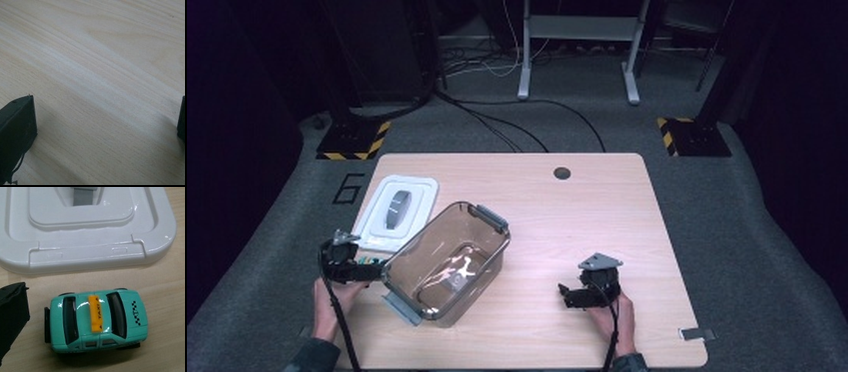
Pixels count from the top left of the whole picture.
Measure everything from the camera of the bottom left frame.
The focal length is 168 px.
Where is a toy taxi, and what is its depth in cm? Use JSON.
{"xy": [95, 320], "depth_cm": 9.0}
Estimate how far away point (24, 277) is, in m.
0.136
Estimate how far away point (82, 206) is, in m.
0.155
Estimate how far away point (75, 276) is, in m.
0.138
